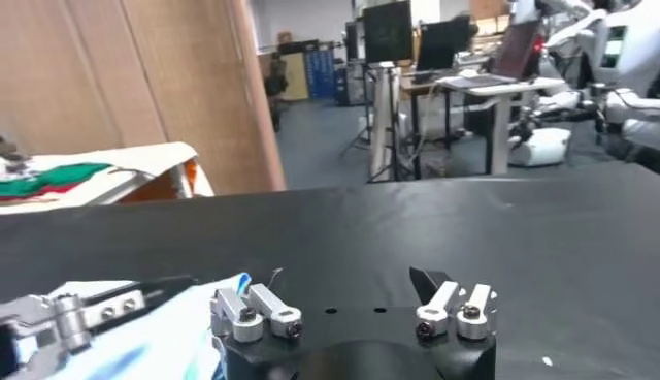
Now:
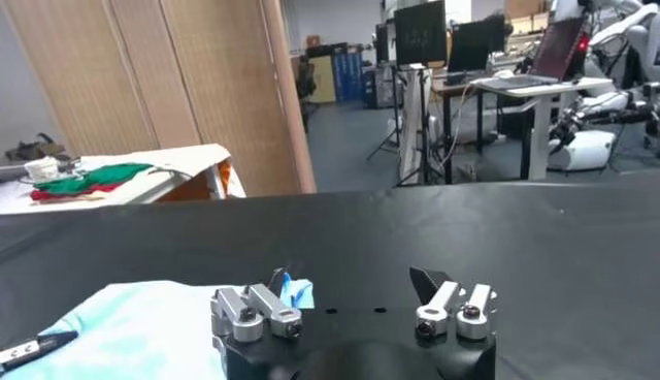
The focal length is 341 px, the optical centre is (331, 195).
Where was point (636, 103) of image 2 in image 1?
[584, 103]
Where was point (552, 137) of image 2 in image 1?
[512, 135]
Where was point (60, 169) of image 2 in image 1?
[9, 170]
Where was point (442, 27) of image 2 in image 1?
[409, 26]
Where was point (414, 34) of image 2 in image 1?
[382, 33]
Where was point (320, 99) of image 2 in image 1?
[292, 97]
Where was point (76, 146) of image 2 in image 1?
[29, 144]
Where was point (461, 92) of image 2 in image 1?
[427, 90]
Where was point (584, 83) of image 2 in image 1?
[539, 83]
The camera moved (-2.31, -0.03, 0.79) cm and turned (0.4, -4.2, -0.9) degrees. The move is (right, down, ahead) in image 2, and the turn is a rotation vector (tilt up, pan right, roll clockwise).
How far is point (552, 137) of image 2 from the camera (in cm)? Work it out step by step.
Match in image 1: (512, 135)
Lens distortion: small
Corrected for the turn = (512, 135) rotated by (-0.4, 4.2, 0.9) degrees = (546, 138)
Shift in x = 546 - 552 = -6 px, too small to triangulate
Depth by eye ≈ 173.6 cm
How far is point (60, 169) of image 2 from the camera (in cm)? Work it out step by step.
Match in image 1: (9, 170)
Lens distortion: small
Corrected for the turn = (9, 170) rotated by (-0.4, 4.2, 0.9) degrees = (54, 169)
Shift in x = 54 - 60 = -6 px, too small to triangulate
Depth by eye ≈ 102.9 cm
